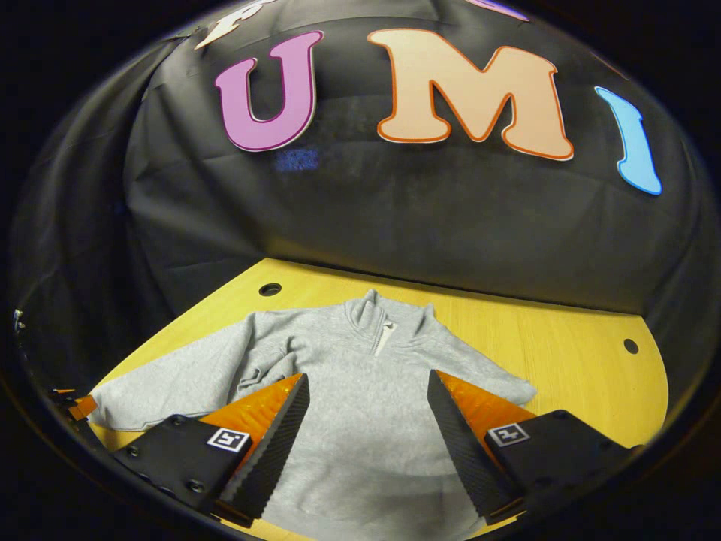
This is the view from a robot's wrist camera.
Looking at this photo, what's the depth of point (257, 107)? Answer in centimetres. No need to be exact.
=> 36
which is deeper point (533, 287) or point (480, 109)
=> point (533, 287)
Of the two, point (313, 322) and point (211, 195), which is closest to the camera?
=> point (313, 322)
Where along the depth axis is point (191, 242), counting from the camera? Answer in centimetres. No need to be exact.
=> 57
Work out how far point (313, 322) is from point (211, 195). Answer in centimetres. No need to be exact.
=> 46
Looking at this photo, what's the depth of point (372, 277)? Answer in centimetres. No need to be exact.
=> 56
